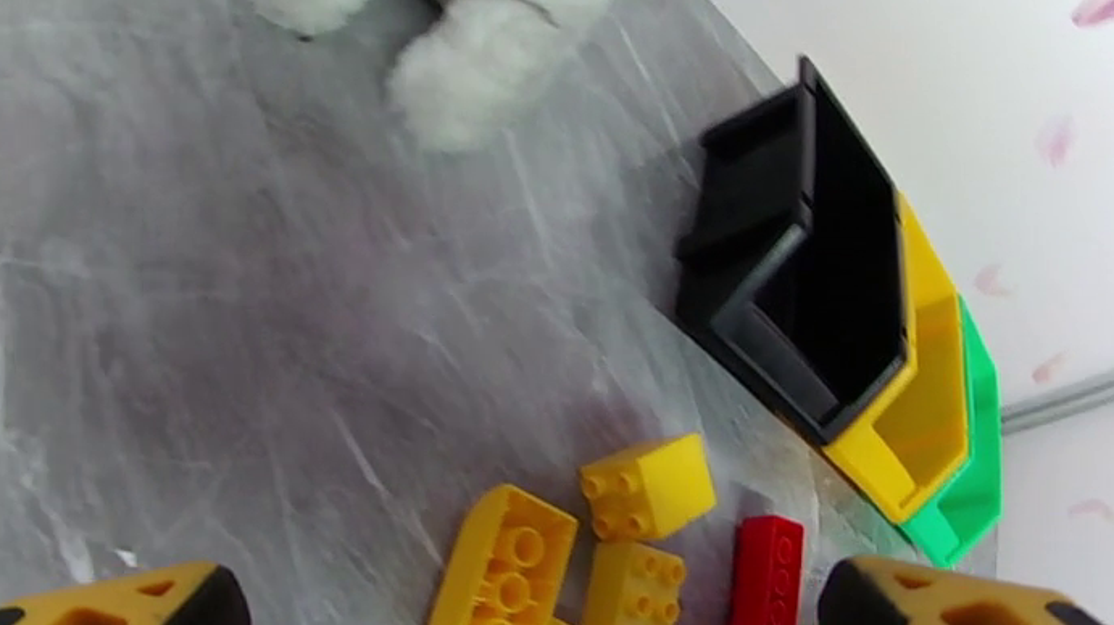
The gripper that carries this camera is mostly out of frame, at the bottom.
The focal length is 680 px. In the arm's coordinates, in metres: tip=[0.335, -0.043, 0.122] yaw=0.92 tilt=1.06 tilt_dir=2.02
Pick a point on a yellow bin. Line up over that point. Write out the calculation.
Yellow bin: at (929, 426)
Where the gripper would land: (285, 566)
Gap right in the image ≈ 0.396 m
Gap up in the image ≈ 0.070 m
Image right, in the arm's axes = (cos(yaw), sin(yaw)) = (cos(0.92), sin(0.92)) = (0.606, 0.796)
Image up, in the arm's axes = (-sin(yaw), cos(yaw)) = (-0.796, 0.606)
Move = gap right × image right + gap up × image up = 0.396 × (0.606, 0.796) + 0.070 × (-0.796, 0.606) = (0.184, 0.358) m
Target = tip + move = (0.335, -0.043) + (0.184, 0.358) = (0.519, 0.315) m
Distance to move = √(0.184² + 0.358²) = 0.403 m
Already lined up (within 0.02 m)? 0.403 ≥ 0.02, so no
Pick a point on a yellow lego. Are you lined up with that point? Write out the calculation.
Yellow lego: at (495, 603)
Where the gripper would land: (285, 566)
Gap right in the image ≈ 0.060 m
Gap up in the image ≈ -0.008 m
Image right, in the arm's axes = (cos(yaw), sin(yaw)) = (cos(0.92), sin(0.92)) = (0.606, 0.796)
Image up, in the arm's axes = (-sin(yaw), cos(yaw)) = (-0.796, 0.606)
Move = gap right × image right + gap up × image up = 0.060 × (0.606, 0.796) + (-0.008) × (-0.796, 0.606) = (0.043, 0.043) m
Target = tip + move = (0.335, -0.043) + (0.043, 0.043) = (0.378, 0.000) m
Distance to move = √(0.043² + 0.043²) = 0.061 m
Lined up (within 0.02 m)? 0.061 ≥ 0.02, so no
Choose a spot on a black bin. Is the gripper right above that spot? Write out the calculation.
Black bin: at (790, 293)
Where the gripper would land: (285, 566)
Gap right in the image ≈ 0.295 m
Gap up in the image ≈ 0.157 m
Image right, in the arm's axes = (cos(yaw), sin(yaw)) = (cos(0.92), sin(0.92)) = (0.606, 0.796)
Image up, in the arm's axes = (-sin(yaw), cos(yaw)) = (-0.796, 0.606)
Move = gap right × image right + gap up × image up = 0.295 × (0.606, 0.796) + 0.157 × (-0.796, 0.606) = (0.054, 0.330) m
Target = tip + move = (0.335, -0.043) + (0.054, 0.330) = (0.389, 0.287) m
Distance to move = √(0.054² + 0.330²) = 0.334 m
Lined up (within 0.02 m)? 0.334 ≥ 0.02, so no
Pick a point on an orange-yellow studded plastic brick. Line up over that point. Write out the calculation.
Orange-yellow studded plastic brick: at (647, 490)
Where the gripper would land: (285, 566)
Gap right in the image ≈ 0.118 m
Gap up in the image ≈ 0.030 m
Image right, in the arm's axes = (cos(yaw), sin(yaw)) = (cos(0.92), sin(0.92)) = (0.606, 0.796)
Image up, in the arm's axes = (-sin(yaw), cos(yaw)) = (-0.796, 0.606)
Move = gap right × image right + gap up × image up = 0.118 × (0.606, 0.796) + 0.030 × (-0.796, 0.606) = (0.048, 0.112) m
Target = tip + move = (0.335, -0.043) + (0.048, 0.112) = (0.383, 0.069) m
Distance to move = √(0.048² + 0.112²) = 0.122 m
Already lined up (within 0.02 m)? 0.122 ≥ 0.02, so no
